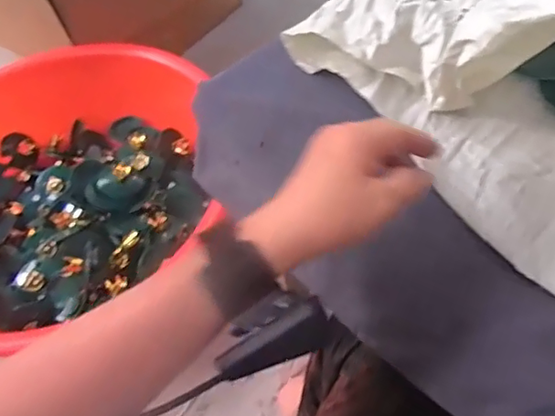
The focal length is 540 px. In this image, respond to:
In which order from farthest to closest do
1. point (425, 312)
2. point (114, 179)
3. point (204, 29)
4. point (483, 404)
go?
point (204, 29)
point (114, 179)
point (425, 312)
point (483, 404)

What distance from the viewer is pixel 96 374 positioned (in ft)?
1.018

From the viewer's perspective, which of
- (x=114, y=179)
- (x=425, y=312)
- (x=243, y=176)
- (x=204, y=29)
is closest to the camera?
(x=425, y=312)

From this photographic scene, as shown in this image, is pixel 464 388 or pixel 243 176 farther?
pixel 243 176

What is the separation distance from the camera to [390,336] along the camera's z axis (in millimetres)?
405

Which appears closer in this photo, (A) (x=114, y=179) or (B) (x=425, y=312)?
(B) (x=425, y=312)

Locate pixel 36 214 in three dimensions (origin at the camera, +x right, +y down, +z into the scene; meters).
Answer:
(-0.445, 0.006, 1.046)

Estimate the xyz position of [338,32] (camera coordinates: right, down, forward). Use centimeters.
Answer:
(5.9, -16.6, 49.3)

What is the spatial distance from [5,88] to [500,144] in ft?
2.973

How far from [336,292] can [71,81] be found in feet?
2.789

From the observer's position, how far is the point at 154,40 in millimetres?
1157

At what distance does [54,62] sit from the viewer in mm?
1038

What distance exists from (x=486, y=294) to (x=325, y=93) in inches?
9.34

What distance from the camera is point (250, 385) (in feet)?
2.813

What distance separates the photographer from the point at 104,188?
3.186 feet

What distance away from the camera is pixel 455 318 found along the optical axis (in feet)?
1.291

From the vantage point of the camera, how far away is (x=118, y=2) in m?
1.058

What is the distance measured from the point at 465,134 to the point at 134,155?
2.278 ft

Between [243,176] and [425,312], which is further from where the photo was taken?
[243,176]

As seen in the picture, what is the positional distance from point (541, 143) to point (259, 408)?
1.934 ft

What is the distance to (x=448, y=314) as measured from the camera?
1.299 ft

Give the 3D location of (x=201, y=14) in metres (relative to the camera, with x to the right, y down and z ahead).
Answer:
(-0.168, -0.437, 1.186)

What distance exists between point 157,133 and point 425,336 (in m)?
0.795
